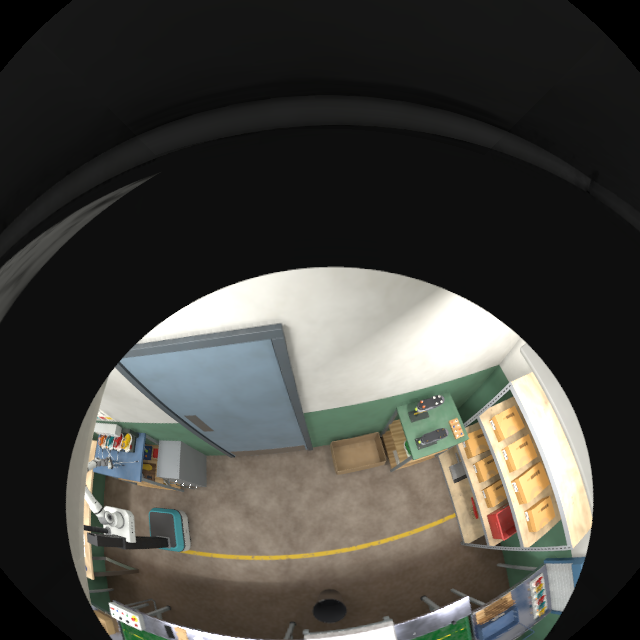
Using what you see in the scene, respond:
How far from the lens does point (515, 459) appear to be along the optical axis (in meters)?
1.18

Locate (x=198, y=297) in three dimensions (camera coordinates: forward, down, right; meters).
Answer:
(0.018, -0.002, -0.010)

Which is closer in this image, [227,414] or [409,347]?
[409,347]

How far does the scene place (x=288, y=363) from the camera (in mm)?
1149

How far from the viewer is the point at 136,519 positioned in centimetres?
165.4

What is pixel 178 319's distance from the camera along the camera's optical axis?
0.88 metres

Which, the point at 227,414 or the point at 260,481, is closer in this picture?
the point at 227,414

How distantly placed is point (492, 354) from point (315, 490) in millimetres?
2185

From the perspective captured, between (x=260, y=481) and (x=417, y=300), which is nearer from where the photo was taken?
(x=417, y=300)

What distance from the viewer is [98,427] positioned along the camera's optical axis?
4.918 ft

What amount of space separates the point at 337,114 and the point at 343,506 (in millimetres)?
2959

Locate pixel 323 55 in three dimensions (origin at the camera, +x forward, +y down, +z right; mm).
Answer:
(154, -292, 4)

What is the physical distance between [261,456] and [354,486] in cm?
109.2

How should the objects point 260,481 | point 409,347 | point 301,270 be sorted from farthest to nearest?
point 260,481, point 409,347, point 301,270

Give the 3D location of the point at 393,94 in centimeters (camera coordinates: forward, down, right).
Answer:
(40.8, -57.0, 18.6)

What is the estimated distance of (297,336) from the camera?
1.07m

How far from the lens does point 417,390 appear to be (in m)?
1.79

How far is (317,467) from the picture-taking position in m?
2.34

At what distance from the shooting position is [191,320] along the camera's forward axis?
901 mm

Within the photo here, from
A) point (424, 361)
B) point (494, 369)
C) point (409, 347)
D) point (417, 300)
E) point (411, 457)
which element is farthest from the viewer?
point (494, 369)

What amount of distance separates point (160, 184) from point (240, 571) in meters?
3.09

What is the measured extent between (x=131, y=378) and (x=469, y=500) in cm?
324.0

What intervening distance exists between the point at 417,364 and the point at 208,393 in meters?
1.30
